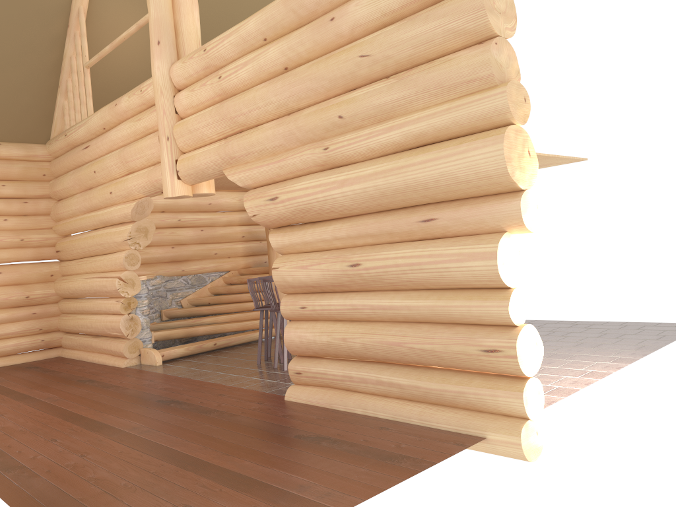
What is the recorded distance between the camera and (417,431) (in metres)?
5.02

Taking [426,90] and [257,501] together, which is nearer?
[257,501]

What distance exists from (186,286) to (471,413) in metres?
8.48

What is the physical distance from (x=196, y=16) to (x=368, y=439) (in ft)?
22.1

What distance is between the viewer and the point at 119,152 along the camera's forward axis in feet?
31.2

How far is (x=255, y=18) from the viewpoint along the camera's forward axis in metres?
6.73

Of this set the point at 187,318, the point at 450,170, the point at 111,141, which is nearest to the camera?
the point at 450,170

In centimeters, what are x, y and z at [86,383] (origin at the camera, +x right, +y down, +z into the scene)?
(-376, 194, 874)

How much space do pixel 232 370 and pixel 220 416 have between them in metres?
2.67

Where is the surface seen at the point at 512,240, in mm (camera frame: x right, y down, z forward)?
(1418, -105, 4753)

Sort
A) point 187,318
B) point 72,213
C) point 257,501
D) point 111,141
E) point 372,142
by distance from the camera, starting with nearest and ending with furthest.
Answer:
point 257,501
point 372,142
point 111,141
point 72,213
point 187,318

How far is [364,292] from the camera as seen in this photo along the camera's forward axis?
19.1 ft

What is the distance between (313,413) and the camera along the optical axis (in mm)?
5895

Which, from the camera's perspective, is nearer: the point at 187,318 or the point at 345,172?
the point at 345,172

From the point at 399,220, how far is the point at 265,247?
8.36 m

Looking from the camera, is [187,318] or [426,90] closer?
[426,90]

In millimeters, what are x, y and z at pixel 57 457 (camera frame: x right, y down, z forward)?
(-2497, 1816, 5204)

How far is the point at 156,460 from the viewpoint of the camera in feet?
16.0

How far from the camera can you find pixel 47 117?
11.8 meters

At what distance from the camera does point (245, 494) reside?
13.1 feet

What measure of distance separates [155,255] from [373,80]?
7397 mm

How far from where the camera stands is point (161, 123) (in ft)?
27.1

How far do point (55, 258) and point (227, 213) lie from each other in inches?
144
